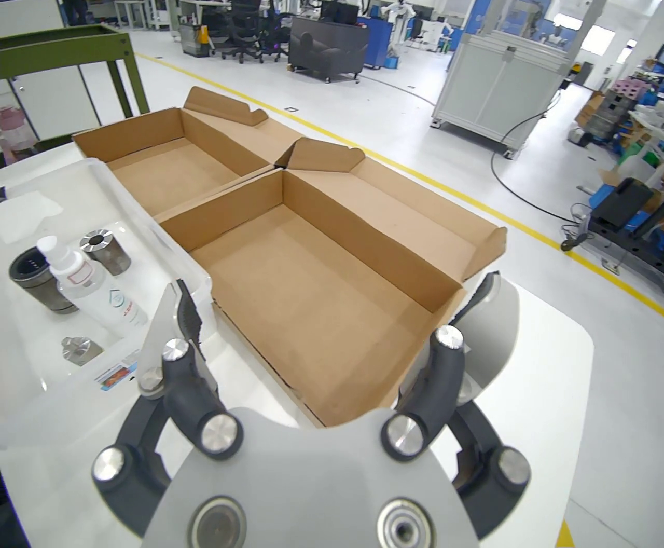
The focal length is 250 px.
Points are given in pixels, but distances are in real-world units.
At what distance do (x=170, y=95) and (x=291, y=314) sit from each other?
3019mm

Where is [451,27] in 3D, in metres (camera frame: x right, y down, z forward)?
(3.268, -6.033, 5.863)

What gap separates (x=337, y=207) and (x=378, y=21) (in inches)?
188.73

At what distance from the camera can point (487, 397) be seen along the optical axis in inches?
11.09

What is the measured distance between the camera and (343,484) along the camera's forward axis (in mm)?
50

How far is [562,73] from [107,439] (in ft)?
9.942

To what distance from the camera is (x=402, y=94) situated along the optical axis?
3410 millimetres

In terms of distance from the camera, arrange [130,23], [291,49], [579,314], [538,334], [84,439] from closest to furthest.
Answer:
1. [84,439]
2. [538,334]
3. [579,314]
4. [291,49]
5. [130,23]

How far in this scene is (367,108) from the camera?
108.93 inches

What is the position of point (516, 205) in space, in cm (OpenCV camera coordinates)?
(141.6, -42.7, 175.1)

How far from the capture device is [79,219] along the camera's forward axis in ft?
1.152

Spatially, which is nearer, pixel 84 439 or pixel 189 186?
pixel 84 439

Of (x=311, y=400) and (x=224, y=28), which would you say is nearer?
(x=311, y=400)

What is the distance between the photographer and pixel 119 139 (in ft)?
1.561

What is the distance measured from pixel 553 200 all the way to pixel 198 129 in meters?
2.511

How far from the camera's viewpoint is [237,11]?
3175 millimetres

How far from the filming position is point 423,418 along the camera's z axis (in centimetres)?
6.5

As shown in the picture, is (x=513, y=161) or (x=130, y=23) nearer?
(x=513, y=161)

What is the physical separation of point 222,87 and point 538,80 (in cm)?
299.8

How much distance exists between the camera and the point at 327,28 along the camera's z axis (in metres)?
2.878

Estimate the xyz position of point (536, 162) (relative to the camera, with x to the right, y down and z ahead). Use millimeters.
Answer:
(2125, -1011, 2336)

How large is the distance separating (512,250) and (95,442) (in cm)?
180.9

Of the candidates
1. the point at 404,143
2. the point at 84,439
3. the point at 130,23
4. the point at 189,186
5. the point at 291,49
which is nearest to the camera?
the point at 84,439
